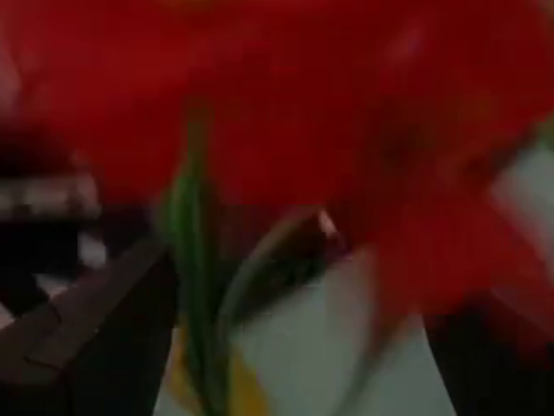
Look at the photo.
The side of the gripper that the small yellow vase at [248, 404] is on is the left.
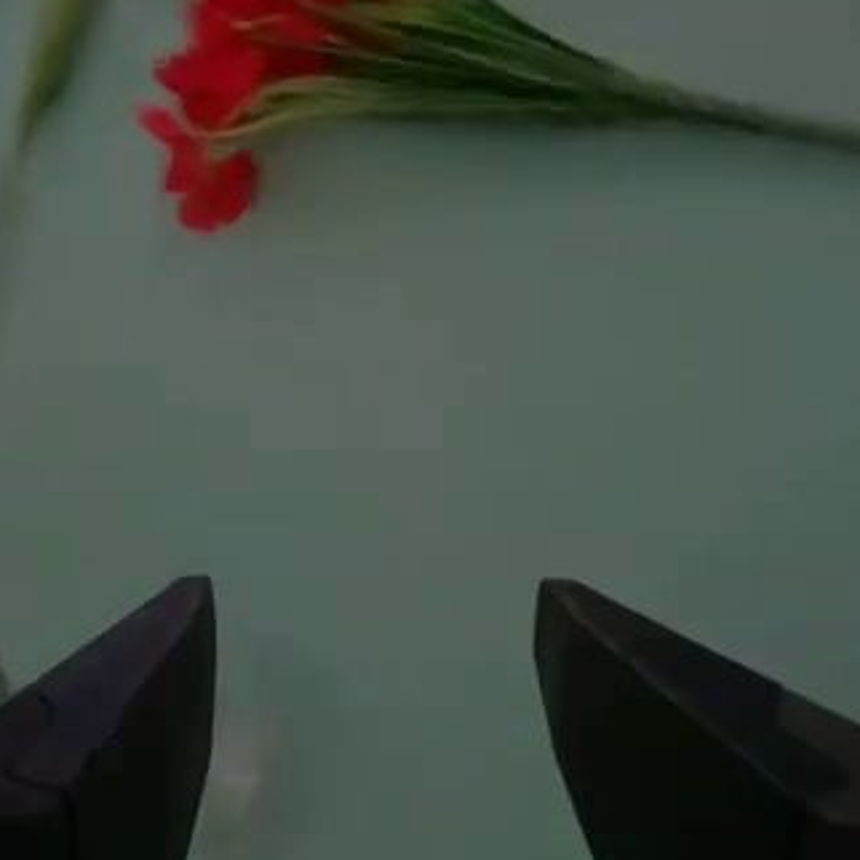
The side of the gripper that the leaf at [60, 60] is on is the left.
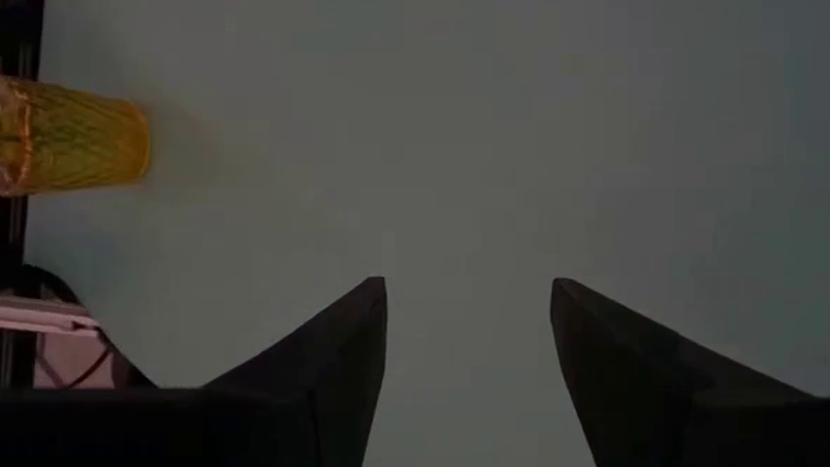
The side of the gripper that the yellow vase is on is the left.
